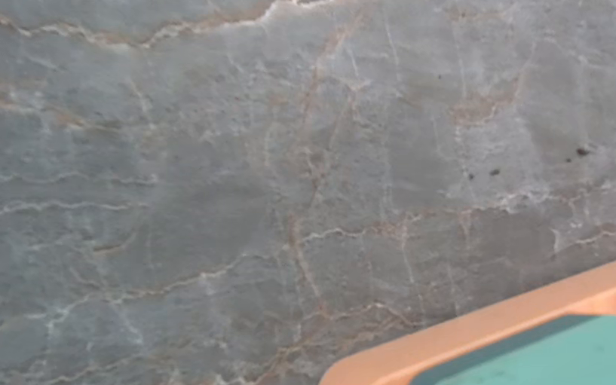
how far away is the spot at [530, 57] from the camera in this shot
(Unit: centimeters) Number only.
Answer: 14.3
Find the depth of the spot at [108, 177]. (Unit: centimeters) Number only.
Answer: 12.1
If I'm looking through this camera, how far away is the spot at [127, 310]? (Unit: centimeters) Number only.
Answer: 11.5
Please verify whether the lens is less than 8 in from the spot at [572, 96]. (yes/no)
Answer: yes
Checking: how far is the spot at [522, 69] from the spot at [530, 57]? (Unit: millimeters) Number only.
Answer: 5
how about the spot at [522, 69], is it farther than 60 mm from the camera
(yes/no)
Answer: yes
